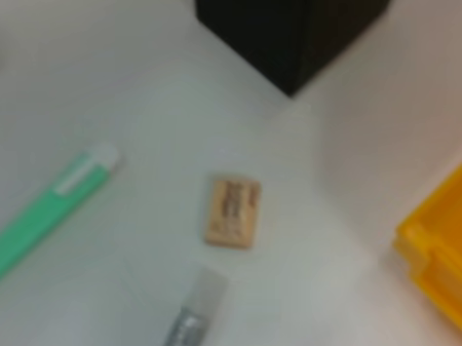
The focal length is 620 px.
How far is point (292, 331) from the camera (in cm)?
28.3
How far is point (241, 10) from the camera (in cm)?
28.3
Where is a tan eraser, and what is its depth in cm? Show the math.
Position in the image: (234, 206)
Edge pixels: (228, 246), (239, 178)
Size in the image = sqrt((239 - 228)**2 + (246 - 178)**2) = 69 px
Real size ~ 3.5 cm
Distance = focal length * real size / size in the image = 620 * 3.5 / 69 = 31.4 cm
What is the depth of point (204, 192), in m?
0.305
